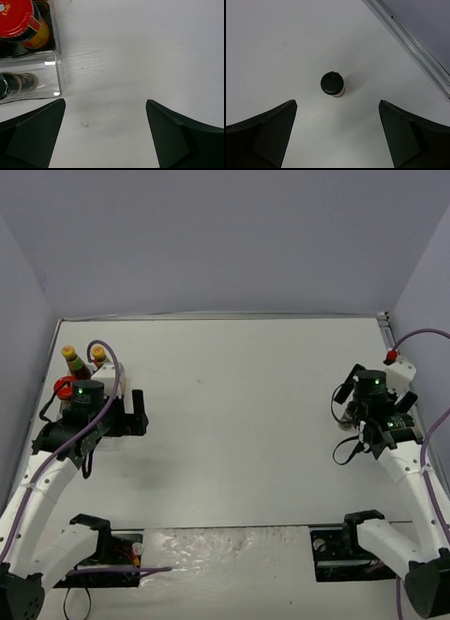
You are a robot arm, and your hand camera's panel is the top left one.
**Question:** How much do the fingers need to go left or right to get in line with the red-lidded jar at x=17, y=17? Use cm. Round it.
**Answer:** left by 10cm

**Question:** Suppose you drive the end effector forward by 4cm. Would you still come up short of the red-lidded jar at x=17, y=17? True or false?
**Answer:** true

